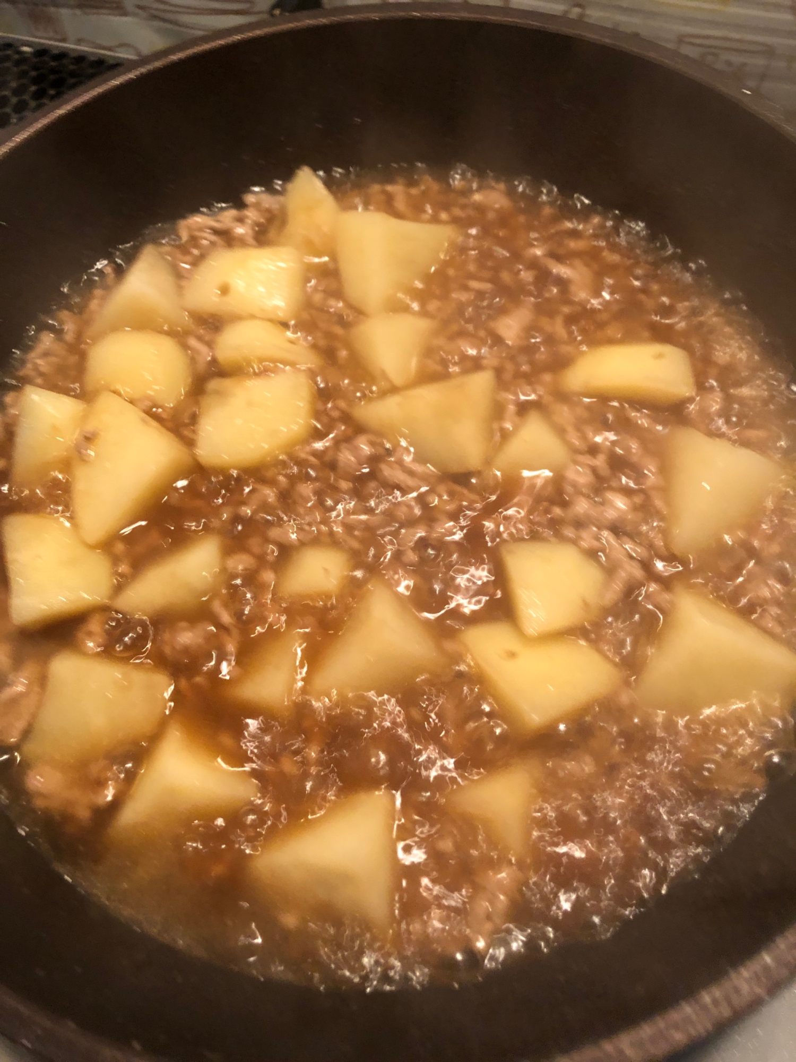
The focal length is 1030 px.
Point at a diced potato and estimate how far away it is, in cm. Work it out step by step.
Position in the image: (537, 674)
Endpoints: (465, 647), (611, 691)
Size in pixels = sqrt((611 - 465)^2 + (691 - 647)^2) = 152 px
Real size: about 4.2 cm
Depth = focal length * real size / size in pixels = 1030 * 4.2 / 152 = 28.5 cm
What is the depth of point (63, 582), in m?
0.299
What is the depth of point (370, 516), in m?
0.313
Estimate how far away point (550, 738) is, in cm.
28.3
